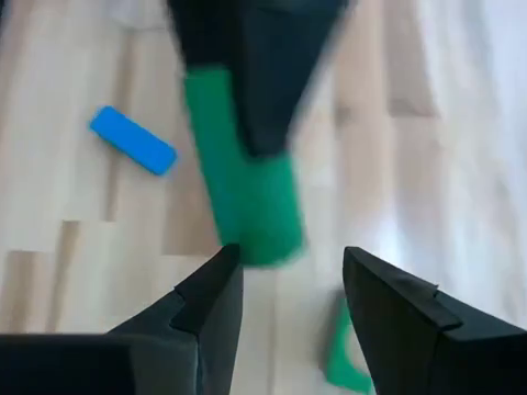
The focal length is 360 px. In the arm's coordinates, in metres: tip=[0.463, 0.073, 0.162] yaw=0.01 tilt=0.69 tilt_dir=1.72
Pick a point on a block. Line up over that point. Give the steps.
Block: at (239, 188)
Where the gripper would land: (299, 259)
Offset right in the image ~ -0.016 m
Offset up in the image ~ 0.018 m
Image right, in the arm's axes = (cos(yaw), sin(yaw)) = (cos(0.01), sin(0.01)) = (1.000, 0.010)
Image up, in the arm's axes = (-sin(yaw), cos(yaw)) = (-0.010, 1.000)
Move = offset right * image right + offset up * image up = -0.016 * (1.000, 0.010) + 0.018 * (-0.010, 1.000) = (-0.016, 0.018) m
Goal = tip + move = (0.463, 0.073) + (-0.016, 0.018) = (0.447, 0.091) m
Distance to move = sqrt((-0.016)**2 + 0.018**2) = 0.024 m
Already lined up (within 0.02 m)? 0.024 >= 0.02, so no
